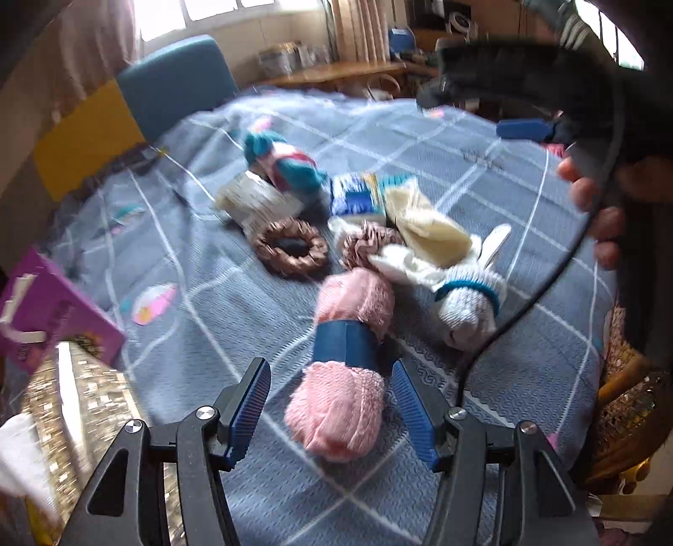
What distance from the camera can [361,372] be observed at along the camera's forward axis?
144 millimetres

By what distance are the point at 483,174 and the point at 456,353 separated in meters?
0.28

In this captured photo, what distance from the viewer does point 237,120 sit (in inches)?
16.72

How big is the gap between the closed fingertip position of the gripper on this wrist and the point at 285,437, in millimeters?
76

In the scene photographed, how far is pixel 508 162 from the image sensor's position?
1.007ft

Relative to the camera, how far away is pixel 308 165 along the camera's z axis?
0.829 ft

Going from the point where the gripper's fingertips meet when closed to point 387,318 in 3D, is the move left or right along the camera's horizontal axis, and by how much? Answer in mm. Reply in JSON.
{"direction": "right", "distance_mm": 39}

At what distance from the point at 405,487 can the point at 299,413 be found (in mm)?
87

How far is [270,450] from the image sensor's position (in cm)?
15.2

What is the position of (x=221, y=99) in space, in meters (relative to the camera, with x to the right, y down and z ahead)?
(-0.384, -0.684, 0.660)

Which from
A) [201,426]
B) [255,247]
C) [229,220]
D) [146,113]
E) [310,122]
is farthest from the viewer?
[146,113]

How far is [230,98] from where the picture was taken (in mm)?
669

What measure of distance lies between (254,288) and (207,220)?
0.447ft

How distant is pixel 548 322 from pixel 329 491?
22.2 centimetres

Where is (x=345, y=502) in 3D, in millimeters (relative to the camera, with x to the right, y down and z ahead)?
(10, 134, 125)

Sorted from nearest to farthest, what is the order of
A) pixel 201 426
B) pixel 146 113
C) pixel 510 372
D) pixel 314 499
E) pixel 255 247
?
pixel 201 426
pixel 314 499
pixel 510 372
pixel 255 247
pixel 146 113

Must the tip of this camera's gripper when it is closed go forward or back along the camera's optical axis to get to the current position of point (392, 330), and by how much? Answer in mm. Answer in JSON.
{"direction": "forward", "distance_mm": 60}

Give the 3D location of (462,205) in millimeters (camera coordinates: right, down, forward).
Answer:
(152, -102, 260)

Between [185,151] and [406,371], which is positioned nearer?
[406,371]

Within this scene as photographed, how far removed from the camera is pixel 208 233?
0.915 feet

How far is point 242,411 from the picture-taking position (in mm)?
81

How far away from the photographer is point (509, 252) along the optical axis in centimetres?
21.4

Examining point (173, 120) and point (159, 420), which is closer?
point (159, 420)

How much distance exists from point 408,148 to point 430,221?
23.0 centimetres

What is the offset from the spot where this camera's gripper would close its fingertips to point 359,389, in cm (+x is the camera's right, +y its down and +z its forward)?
(1.7, 1.8, 0.6)

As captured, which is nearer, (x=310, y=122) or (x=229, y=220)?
(x=229, y=220)

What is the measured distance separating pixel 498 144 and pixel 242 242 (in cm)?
46.7
